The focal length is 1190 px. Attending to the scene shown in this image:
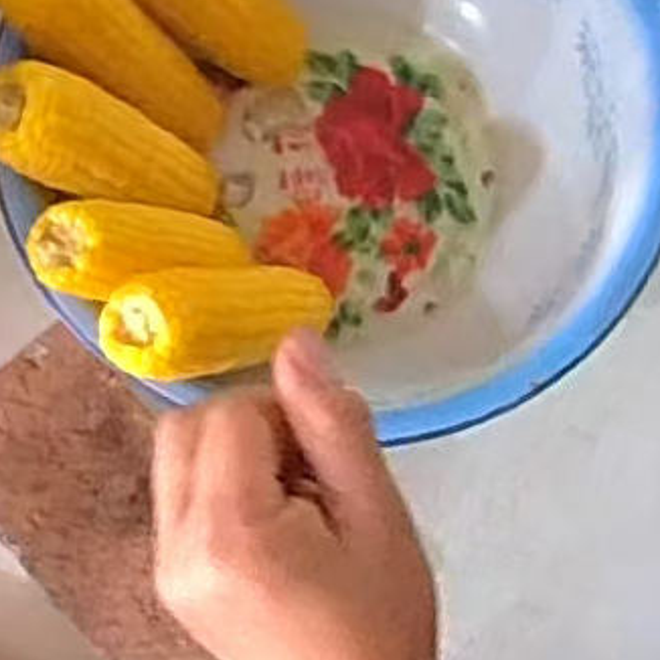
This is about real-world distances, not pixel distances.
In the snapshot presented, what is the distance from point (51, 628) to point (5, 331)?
17.2 centimetres

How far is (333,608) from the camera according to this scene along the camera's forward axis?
1.146 feet

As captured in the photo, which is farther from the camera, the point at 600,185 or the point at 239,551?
the point at 600,185

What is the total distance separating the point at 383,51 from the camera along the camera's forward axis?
0.733 m

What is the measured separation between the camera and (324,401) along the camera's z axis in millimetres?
363

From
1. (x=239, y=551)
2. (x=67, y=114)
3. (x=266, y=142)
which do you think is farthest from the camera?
(x=266, y=142)

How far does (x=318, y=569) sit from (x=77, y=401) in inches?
12.03

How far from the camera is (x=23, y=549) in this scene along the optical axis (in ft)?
1.984

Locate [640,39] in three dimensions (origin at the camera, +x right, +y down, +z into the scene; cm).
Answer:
(16.0, -15.0, 64.8)

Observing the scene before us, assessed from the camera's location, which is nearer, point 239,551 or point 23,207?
point 239,551

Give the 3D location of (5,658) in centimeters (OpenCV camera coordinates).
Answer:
(-17.7, 18.0, 62.8)

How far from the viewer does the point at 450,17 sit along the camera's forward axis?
725mm

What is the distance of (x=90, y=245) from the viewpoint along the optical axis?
1.759 ft

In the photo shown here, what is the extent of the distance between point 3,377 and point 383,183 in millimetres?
251

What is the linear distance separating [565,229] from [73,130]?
0.905ft

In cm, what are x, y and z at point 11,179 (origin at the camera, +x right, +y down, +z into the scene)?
(-15.4, -7.3, 56.8)

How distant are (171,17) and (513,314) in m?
0.246

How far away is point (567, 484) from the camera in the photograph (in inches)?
27.00

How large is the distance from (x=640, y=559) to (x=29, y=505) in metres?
0.342

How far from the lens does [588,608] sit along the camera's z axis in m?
0.674

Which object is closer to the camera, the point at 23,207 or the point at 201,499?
the point at 201,499

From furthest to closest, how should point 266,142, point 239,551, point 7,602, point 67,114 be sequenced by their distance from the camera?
point 266,142 → point 7,602 → point 67,114 → point 239,551

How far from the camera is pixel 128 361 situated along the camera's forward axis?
0.526 metres
